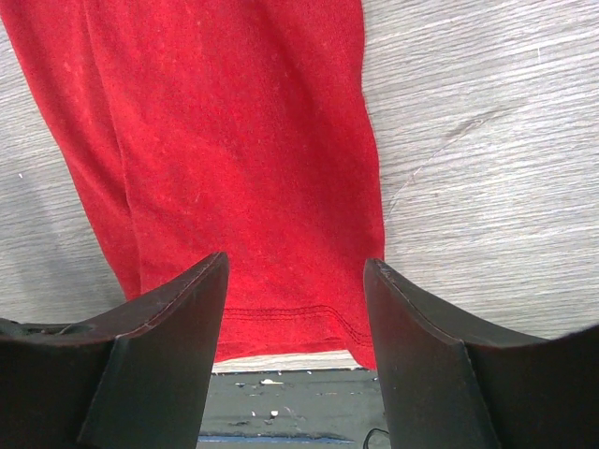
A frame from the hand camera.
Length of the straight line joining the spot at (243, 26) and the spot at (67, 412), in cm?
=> 19.5
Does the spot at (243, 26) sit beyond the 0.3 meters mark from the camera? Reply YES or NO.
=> NO
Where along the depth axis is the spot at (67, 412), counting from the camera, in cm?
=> 5.4
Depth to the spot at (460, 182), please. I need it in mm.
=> 204
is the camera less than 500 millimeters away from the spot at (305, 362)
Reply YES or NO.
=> YES
